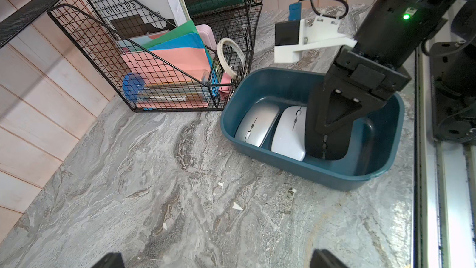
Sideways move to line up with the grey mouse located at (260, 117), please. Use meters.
Best guess: 0.081 meters right.

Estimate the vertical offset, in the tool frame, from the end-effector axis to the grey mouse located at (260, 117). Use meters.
Go 0.038 meters down.

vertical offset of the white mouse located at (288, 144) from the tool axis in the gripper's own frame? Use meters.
It's 0.061 meters down in the gripper's frame.

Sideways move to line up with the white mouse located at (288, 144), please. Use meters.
Best guess: 0.118 meters right.

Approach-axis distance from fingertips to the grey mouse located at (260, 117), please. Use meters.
About 0.290 meters.

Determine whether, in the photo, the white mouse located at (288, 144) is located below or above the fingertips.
In the photo, the white mouse located at (288, 144) is above the fingertips.

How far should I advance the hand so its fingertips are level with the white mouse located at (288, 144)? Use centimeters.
Something like 23.1 centimeters.

